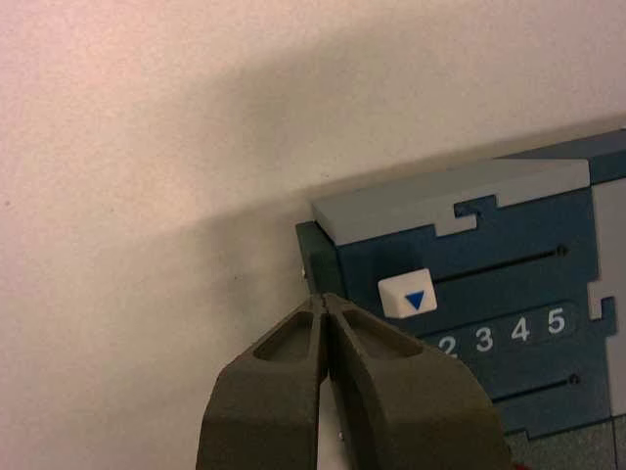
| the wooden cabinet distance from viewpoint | Wooden cabinet not visible. |
